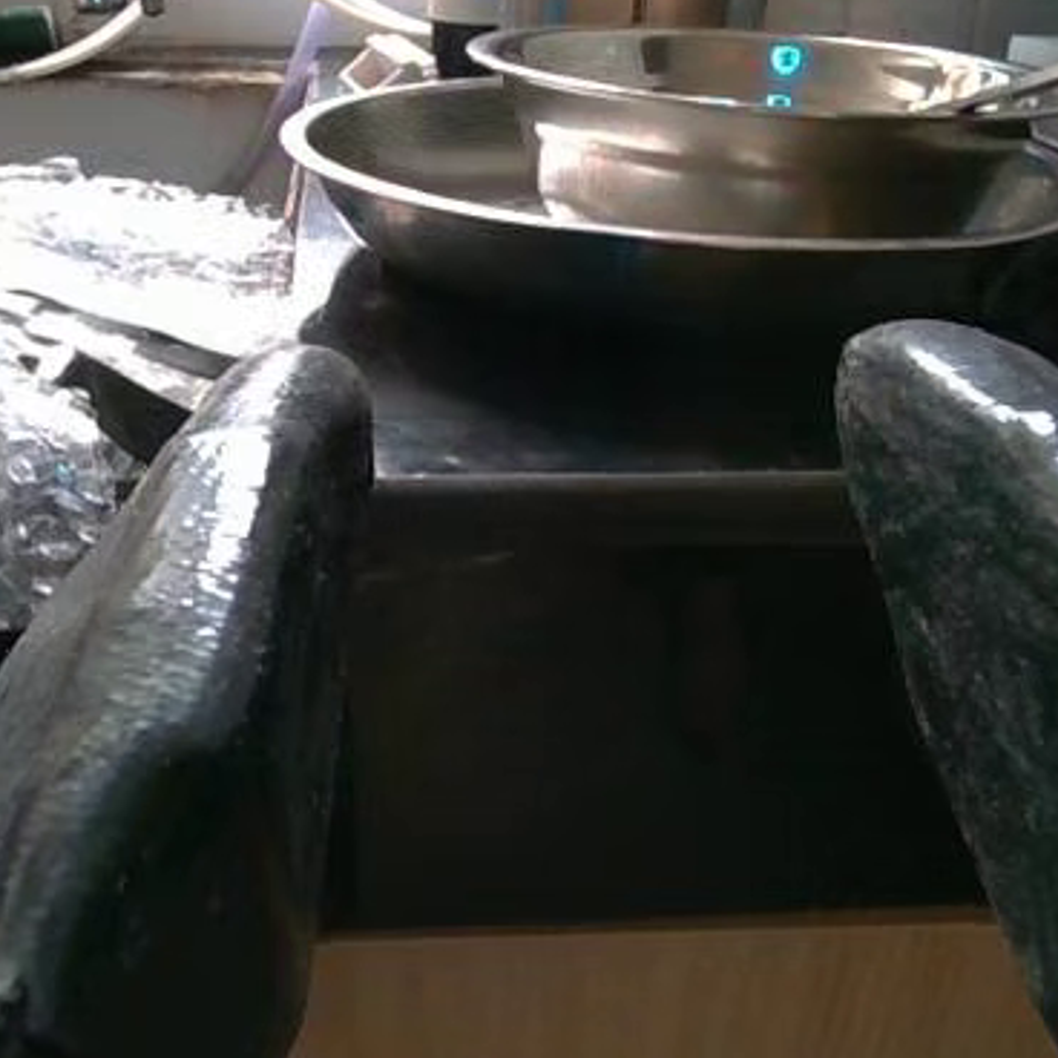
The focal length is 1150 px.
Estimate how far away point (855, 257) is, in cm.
21.0
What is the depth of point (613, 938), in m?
0.233
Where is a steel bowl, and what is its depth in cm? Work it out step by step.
Position in the image: (757, 133)
Endpoints: (521, 121), (1017, 146)
Size in the image = √((1017 − 521)² + (146 − 121)²) = 497 px
Actual size ≈ 11.0 cm
Distance = focal length × actual size ÷ size in the image = 1150 × 11.0 ÷ 497 = 25.5 cm
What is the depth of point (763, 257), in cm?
21.1
